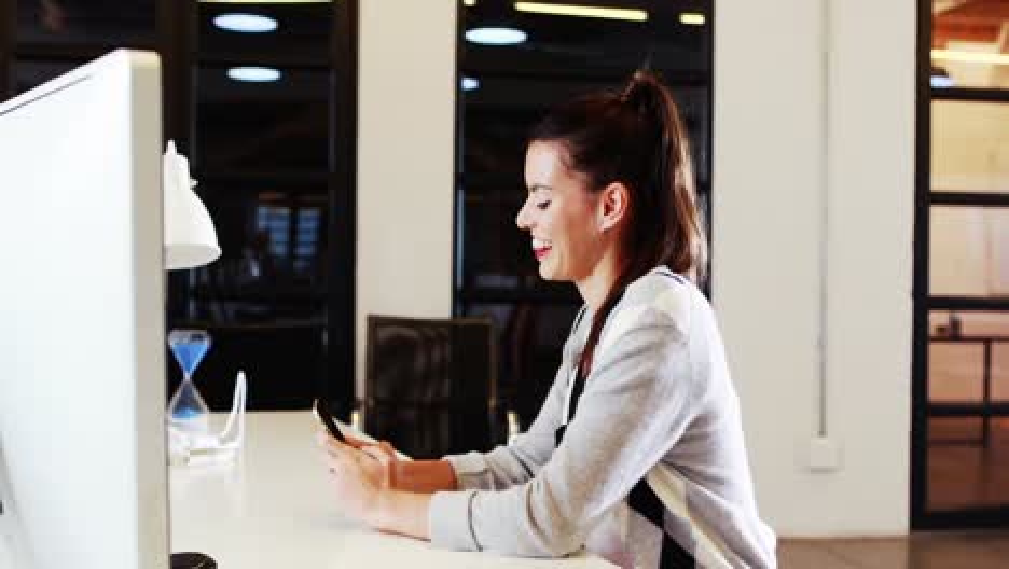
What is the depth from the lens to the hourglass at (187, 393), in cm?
228.3
